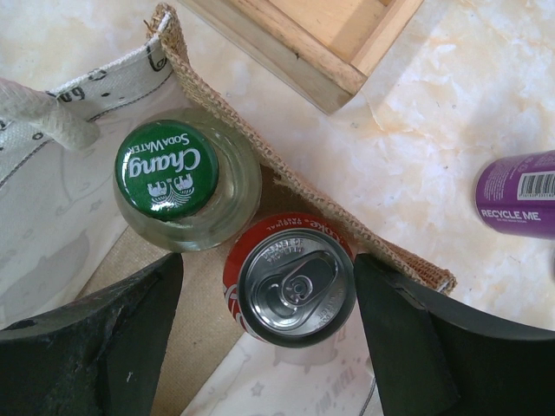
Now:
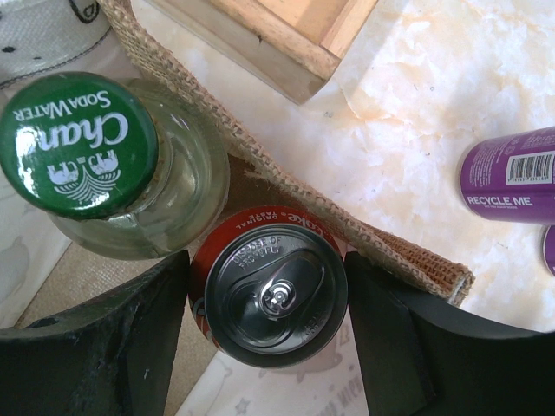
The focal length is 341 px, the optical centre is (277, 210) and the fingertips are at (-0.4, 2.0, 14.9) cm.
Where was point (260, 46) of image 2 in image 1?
[297, 62]
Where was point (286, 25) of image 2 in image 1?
[321, 45]
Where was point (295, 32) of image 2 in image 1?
[328, 52]
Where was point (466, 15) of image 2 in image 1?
[492, 39]
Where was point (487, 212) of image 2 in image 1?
[500, 225]
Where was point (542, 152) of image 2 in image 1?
[551, 170]
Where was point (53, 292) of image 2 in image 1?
[103, 277]
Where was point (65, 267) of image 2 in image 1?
[114, 257]
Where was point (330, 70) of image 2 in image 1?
[357, 86]
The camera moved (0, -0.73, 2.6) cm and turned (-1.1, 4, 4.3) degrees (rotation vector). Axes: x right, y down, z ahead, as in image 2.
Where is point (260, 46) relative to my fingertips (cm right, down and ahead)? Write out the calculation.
In image 1: (297, 62)
Lens distortion: small
With the camera's turn undone = (297, 62) rotated by (1.1, -4, -4.3) degrees = (262, 54)
Shift in y = 54 - 46 = 8 px, too small to triangulate
Estimated depth ≈ 19.1 cm
Right of the camera = (x - centre x) · depth / focal length = (260 - 277) · 19.1 / 341 = -1.0 cm
Down from the camera = (y - centre y) · depth / focal length = (46 - 210) · 19.1 / 341 = -9.2 cm
Offset = (right, down, depth) - fingertips = (-1.0, -9.2, 19.1) - (-0.4, 2.0, 14.9) = (-0.6, -11.2, 4.2) cm
If I closed now, would that point be between the fingertips? no
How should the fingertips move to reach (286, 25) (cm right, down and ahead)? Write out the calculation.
In image 1: (321, 45)
Lens distortion: small
With the camera's turn undone = (321, 45) rotated by (1.1, -4, -4.3) degrees = (285, 36)
Shift in y = 36 - 25 = 11 px
Pixels from centre = 36 - 210 = -174 px
Depth = (focal length · move down - pixels from centre · move ahead) / shift = (341 · (-0.73) - (-174) · 2.6) / 11 = (-248.93 - (-452.4)) / 11 = 203.47 / 11 = 18.5 cm
Right of the camera ≈ 0.5 cm
Down from the camera ≈ -10.2 cm
Offset = (right, down, depth) - fingertips = (0.5, -10.2, 18.5) - (-0.4, 2.0, 14.9) = (0.9, -12.2, 3.6) cm
If I closed now, would that point be between the fingertips? no
